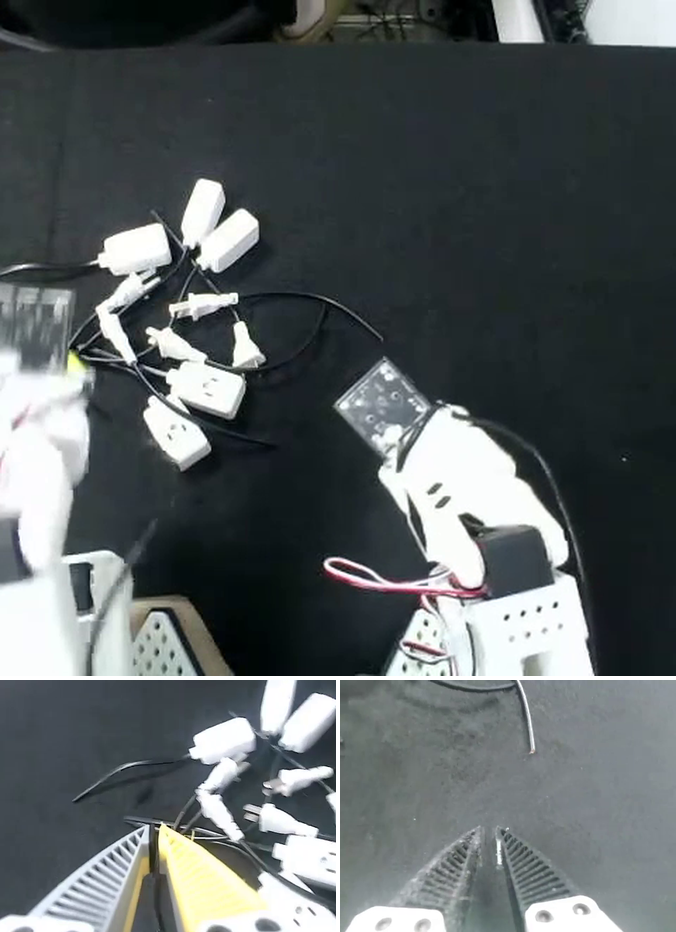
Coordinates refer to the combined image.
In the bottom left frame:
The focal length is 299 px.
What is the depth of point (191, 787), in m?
0.258
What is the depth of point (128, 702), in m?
0.311
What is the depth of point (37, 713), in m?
0.333
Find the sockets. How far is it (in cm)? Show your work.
Position in the image: (321, 863)
Opposite edges: (316, 886), (324, 840)
Size in pixels = sqrt((324 - 316)^2 + (886 - 840)^2) = 47 px
True size: about 3.0 cm
Depth = focal length * true size / size in pixels = 299 * 3.0 / 47 = 19.1 cm
